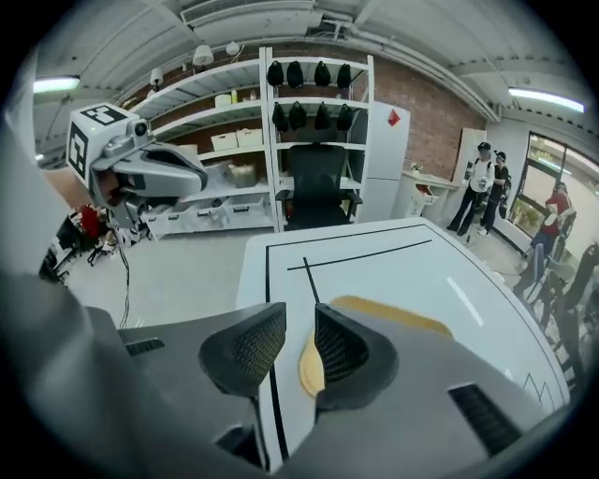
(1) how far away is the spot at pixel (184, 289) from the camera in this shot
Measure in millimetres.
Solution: 1108 millimetres
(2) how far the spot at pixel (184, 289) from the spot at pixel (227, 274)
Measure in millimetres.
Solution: 470 millimetres
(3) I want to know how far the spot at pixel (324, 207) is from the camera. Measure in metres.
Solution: 1.302 metres
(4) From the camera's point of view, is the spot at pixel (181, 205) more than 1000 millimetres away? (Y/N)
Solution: Y
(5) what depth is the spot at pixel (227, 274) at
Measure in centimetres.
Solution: 128.3 centimetres
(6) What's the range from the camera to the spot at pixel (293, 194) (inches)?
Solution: 54.0 inches
